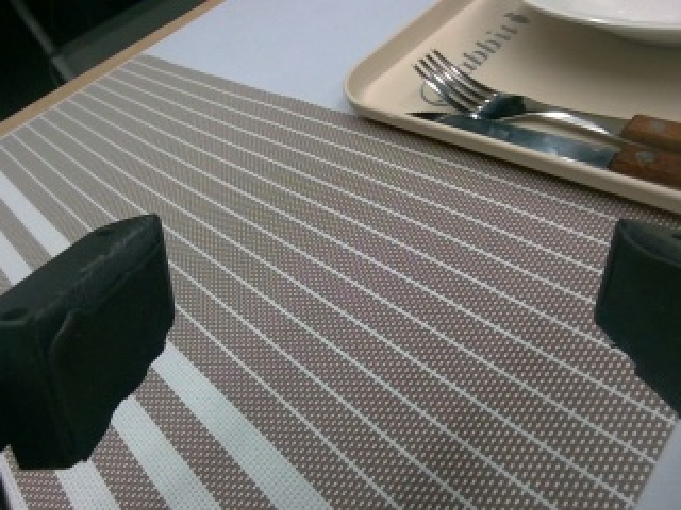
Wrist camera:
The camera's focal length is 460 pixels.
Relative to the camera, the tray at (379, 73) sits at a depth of 27.6 centimetres.
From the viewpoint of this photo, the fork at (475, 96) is 23.4 centimetres away.
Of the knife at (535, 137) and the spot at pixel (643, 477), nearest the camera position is the spot at pixel (643, 477).
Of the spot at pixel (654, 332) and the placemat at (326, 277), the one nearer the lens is the spot at pixel (654, 332).
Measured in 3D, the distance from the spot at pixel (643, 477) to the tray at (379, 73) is 23.7 centimetres.
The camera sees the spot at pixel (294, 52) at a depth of 33.8 centimetres.
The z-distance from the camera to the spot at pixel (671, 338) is 7.5 centimetres.
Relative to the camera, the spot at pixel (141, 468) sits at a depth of 15.3 centimetres.
